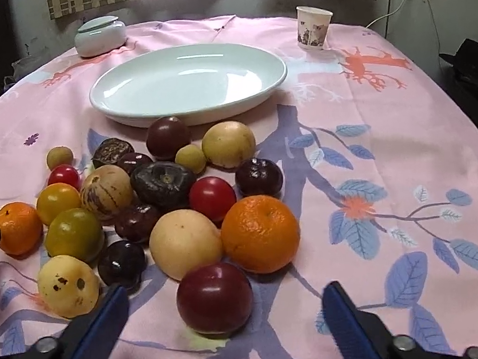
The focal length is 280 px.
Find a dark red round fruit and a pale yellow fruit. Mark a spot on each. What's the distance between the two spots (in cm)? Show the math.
Dark red round fruit: at (213, 295), depth ~ 12.9 cm
Pale yellow fruit: at (185, 240), depth ~ 15.7 cm
Difference in the image plane ~ 2.8 cm
Depth difference = 15.7 - 12.9 = 2.8 cm
Total distance = sqrt(difference in the image plane**2 + depth difference**2) = sqrt(2.8**2 + 2.8**2) = 4.0 cm
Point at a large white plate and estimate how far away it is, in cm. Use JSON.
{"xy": [213, 81], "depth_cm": 35.8}
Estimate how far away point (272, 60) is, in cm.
35.0
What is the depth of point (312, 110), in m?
0.299
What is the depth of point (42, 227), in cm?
19.7
